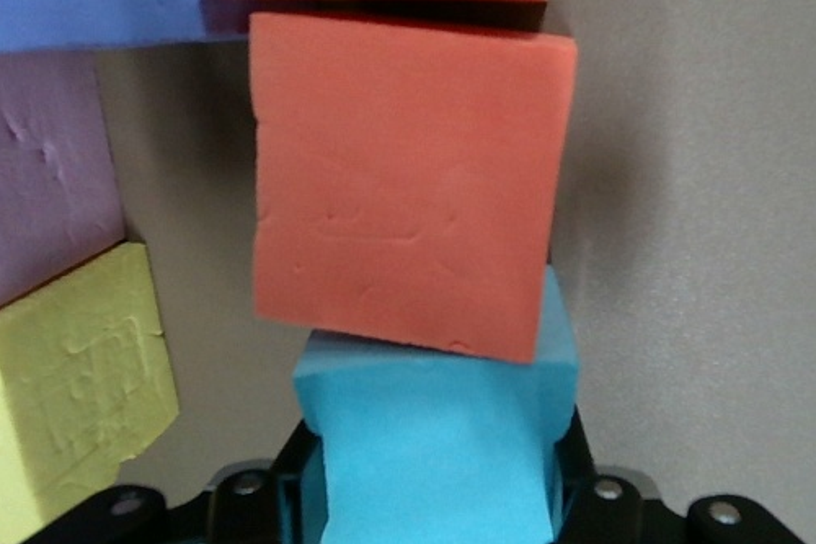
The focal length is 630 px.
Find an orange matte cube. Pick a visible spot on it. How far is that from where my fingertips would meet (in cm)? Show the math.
Where the fingertips would meet: at (445, 453), depth ≈ 16.4 cm
Orange matte cube: at (412, 138), depth ≈ 11.4 cm
Ahead = object depth - fingertip depth = 11.4 - 16.4 = -5.0 cm
Right of the fingertips ≈ -0.3 cm
Down from the fingertips ≈ -7.6 cm
Total distance = √(ahead² + right² + down²) = √((-5.0)² + (-0.3)² + (-7.6)²) = 9.1 cm
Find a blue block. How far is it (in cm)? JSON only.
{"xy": [438, 440], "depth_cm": 13.7}
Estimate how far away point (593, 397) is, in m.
0.19
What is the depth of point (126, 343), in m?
0.19
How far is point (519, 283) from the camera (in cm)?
12.0
